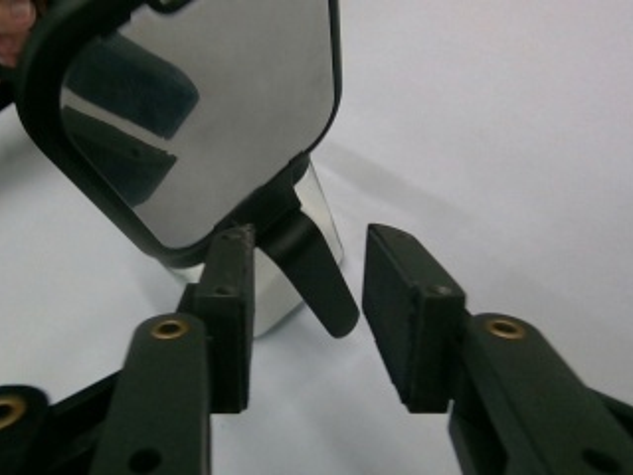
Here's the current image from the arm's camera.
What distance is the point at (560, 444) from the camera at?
5.1 centimeters
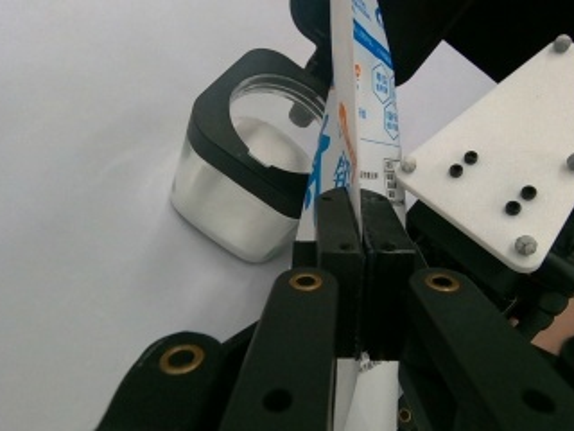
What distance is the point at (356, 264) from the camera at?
8.0 centimeters
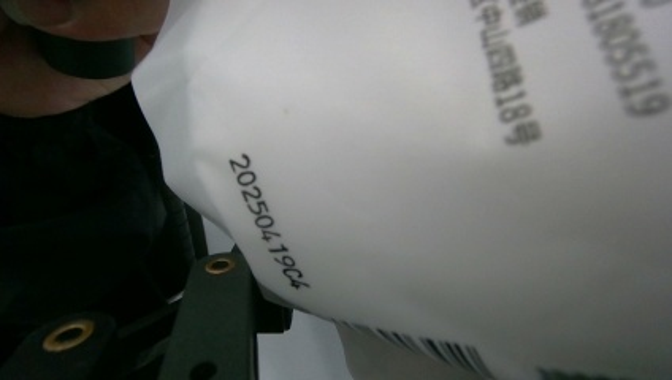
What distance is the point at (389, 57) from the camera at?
5.4 centimeters
